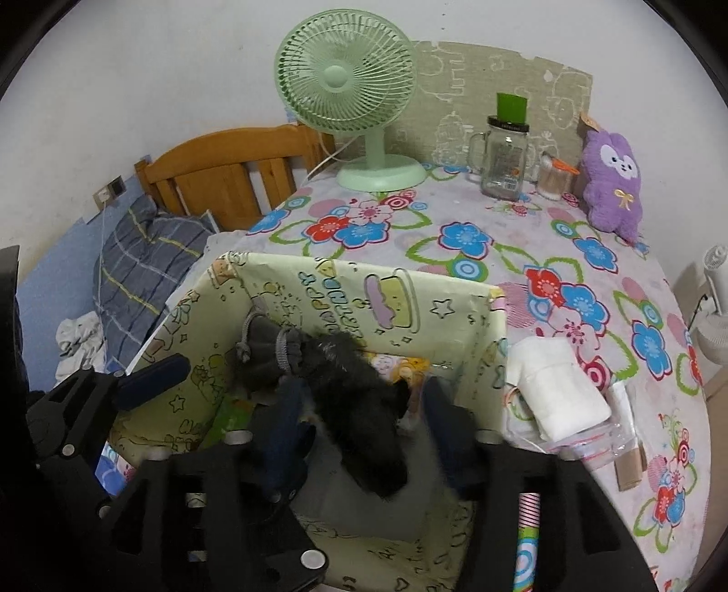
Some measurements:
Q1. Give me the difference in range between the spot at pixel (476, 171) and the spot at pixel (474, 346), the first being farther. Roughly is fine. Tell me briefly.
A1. 35 centimetres behind.

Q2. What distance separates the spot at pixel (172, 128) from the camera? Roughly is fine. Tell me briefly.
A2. 65 centimetres.

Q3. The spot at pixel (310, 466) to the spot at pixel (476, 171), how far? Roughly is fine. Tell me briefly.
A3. Around 58 centimetres.

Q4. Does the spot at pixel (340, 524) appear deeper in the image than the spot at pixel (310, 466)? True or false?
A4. False

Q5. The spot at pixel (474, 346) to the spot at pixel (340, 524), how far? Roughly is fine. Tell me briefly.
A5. Roughly 14 centimetres.

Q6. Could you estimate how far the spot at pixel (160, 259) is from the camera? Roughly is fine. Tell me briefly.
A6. About 70 centimetres from the camera.

